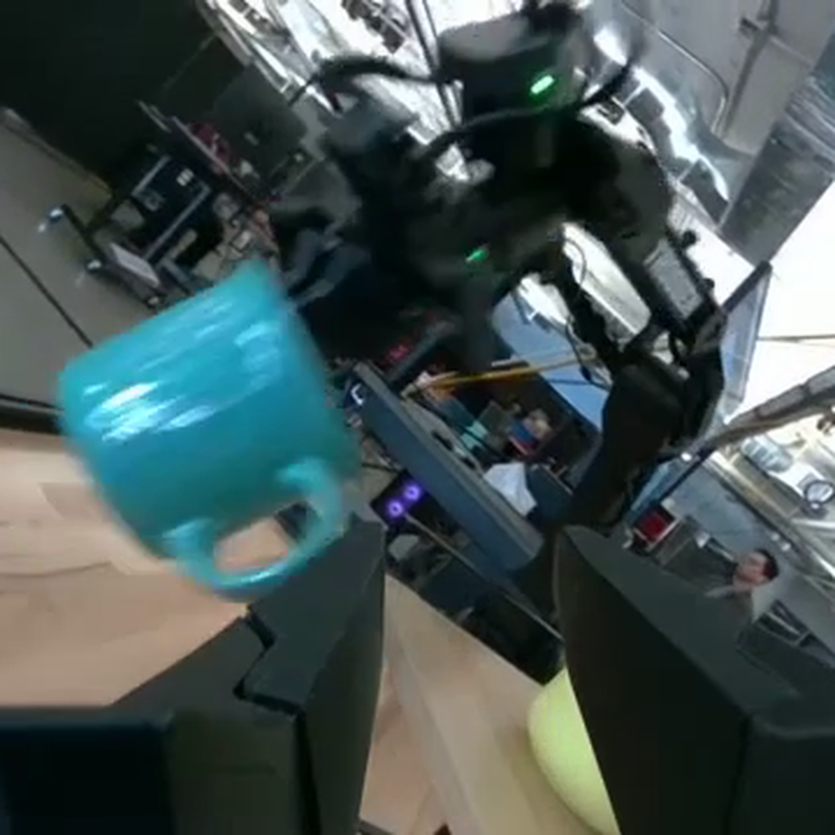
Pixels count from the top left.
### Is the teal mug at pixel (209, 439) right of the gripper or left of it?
Left

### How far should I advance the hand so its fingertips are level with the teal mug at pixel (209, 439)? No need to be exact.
6 in

